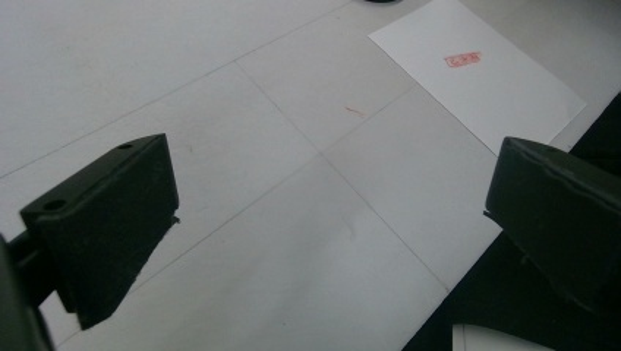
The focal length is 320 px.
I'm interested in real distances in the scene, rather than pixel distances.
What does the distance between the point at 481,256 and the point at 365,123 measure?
0.113m

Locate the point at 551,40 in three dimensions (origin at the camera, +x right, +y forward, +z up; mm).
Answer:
(213, 278, 120)

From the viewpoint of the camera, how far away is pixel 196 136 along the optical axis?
7.56 inches

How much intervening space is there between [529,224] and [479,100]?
0.187 m

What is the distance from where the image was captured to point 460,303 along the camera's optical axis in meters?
0.197

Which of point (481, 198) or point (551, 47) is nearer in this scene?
point (481, 198)

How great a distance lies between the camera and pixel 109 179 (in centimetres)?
6.4

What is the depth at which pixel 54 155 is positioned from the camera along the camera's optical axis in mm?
175

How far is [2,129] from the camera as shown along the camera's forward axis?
17.7cm

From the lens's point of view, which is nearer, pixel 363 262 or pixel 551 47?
pixel 363 262

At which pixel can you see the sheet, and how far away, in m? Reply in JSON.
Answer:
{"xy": [475, 81], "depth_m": 0.244}

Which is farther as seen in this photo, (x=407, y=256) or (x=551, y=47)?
(x=551, y=47)

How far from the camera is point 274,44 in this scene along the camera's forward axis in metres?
0.233

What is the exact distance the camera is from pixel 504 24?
0.915 feet

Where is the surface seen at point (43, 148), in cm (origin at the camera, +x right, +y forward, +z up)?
(-14.9, 17.5, 1.5)

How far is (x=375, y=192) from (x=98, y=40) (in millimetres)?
209

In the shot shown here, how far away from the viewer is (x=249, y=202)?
0.588ft

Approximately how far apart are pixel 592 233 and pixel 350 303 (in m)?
0.120
